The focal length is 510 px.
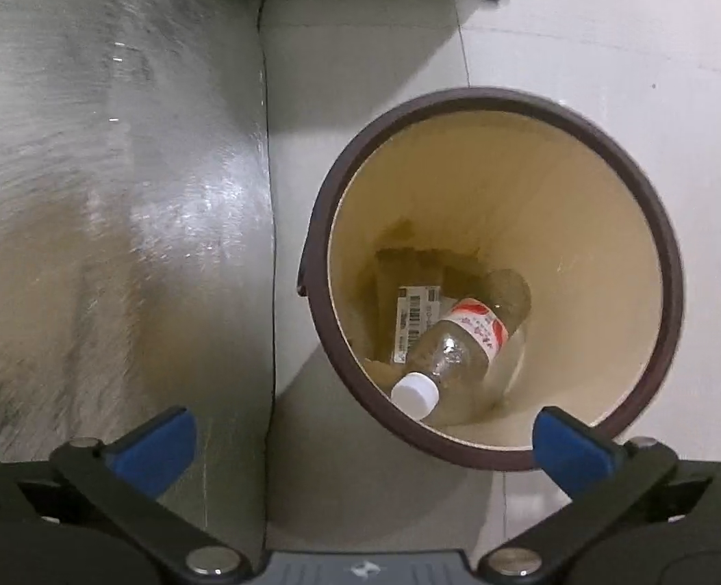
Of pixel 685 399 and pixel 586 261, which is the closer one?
pixel 586 261

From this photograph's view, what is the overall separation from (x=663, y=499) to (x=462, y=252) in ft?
1.330

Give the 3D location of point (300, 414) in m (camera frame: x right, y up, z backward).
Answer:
(-0.062, -0.125, -0.512)

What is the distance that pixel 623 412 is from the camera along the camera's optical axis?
0.976 feet

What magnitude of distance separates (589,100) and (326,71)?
362 mm

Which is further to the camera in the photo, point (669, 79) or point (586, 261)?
point (669, 79)

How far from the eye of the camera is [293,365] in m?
0.523

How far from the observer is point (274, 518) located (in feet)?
1.592

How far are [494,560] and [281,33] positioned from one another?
2.309 ft

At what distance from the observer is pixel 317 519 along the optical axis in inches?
19.15

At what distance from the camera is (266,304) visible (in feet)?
1.694

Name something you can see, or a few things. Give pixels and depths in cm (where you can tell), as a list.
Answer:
- white cap [415, 394]
- clear plastic bottle [458, 341]
- white barcode sticker [413, 314]: 47.4 cm
- round trash bin [492, 150]

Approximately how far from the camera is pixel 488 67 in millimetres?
630

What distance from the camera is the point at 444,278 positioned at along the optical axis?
48.7 cm

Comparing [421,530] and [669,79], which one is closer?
[421,530]

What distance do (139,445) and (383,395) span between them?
0.170 metres

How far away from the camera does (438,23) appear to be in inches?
25.42

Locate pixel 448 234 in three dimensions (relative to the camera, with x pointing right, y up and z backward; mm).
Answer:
(78, 52, -448)
